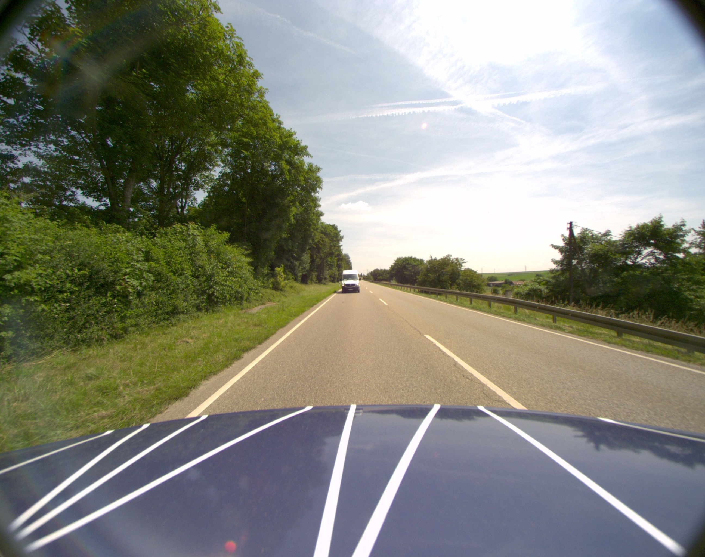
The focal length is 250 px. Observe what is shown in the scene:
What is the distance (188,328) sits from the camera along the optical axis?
8100mm

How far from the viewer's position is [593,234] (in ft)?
84.1

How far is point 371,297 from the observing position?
20.6 metres

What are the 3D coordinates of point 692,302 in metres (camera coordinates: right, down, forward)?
(26.65, 1.64, 19.45)

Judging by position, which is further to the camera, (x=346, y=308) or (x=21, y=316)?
(x=346, y=308)

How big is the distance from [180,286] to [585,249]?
35623 millimetres

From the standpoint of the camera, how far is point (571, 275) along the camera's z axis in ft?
81.3

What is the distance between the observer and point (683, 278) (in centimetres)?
2177

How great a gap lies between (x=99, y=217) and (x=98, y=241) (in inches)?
230

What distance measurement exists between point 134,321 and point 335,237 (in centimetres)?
5427

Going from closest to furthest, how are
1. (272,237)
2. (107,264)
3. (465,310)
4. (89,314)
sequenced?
(89,314) → (107,264) → (465,310) → (272,237)

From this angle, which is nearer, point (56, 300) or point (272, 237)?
point (56, 300)

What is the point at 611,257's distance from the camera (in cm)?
2195

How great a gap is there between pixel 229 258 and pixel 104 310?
20.0ft

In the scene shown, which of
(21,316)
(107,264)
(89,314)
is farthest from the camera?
(107,264)

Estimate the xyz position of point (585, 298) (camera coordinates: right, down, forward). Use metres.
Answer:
(22.39, 1.63, 23.92)

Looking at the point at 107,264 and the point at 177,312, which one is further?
the point at 177,312

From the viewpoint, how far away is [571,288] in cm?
2479

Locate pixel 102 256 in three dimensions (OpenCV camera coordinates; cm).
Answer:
(-604, -61, 596)

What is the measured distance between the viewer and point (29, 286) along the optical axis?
4336 mm

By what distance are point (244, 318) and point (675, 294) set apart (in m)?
31.8

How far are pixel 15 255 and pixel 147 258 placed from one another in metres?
3.05

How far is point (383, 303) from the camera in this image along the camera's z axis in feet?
52.5
